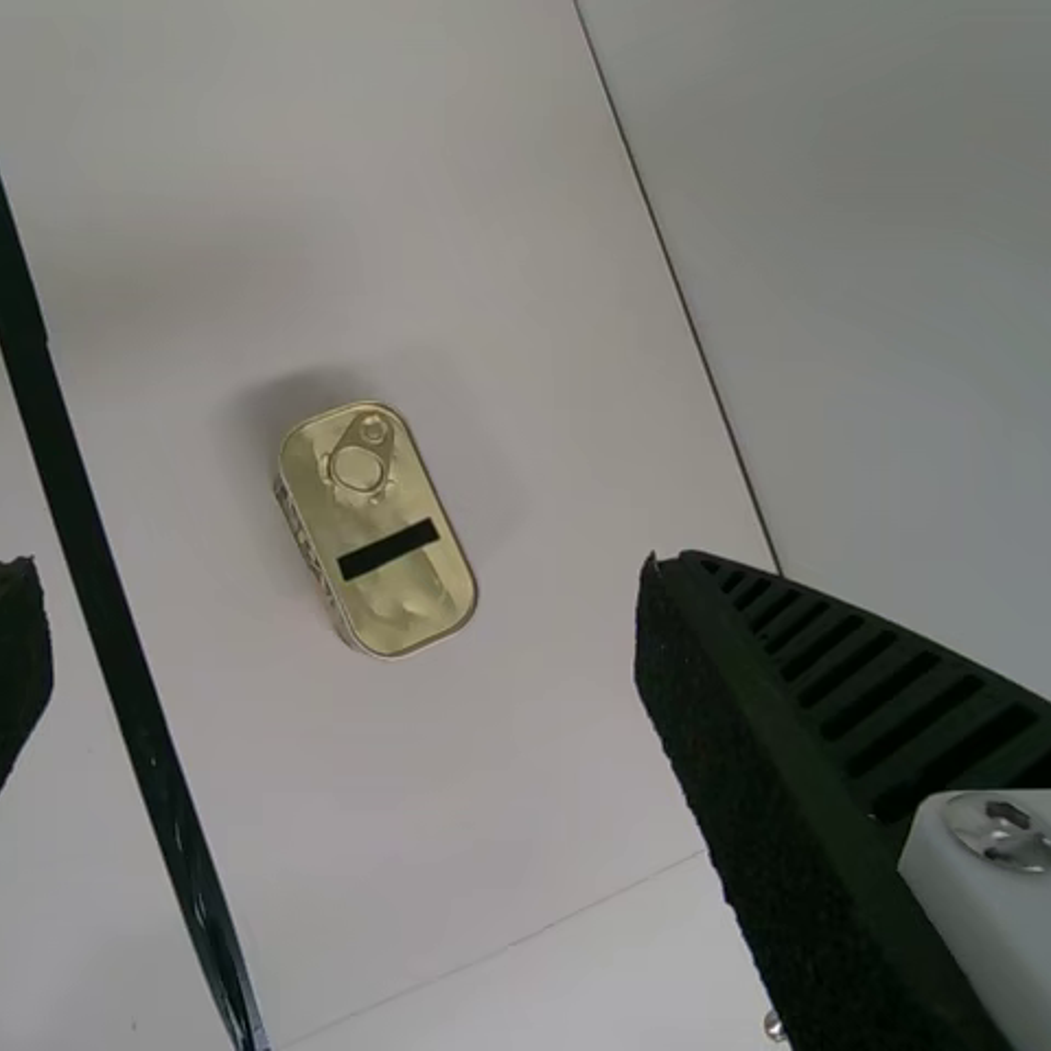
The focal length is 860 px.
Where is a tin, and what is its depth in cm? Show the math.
Pixel: (377, 533)
Opposite edges: (320, 412), (424, 646)
Size in pixels = √((424 − 320)² + (646 − 412)²) = 256 px
Physical size ≈ 10.1 cm
Distance = focal length × physical size / size in pixels = 860 × 10.1 / 256 = 33.9 cm
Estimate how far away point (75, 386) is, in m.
0.368
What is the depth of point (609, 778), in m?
0.397
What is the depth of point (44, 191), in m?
0.377
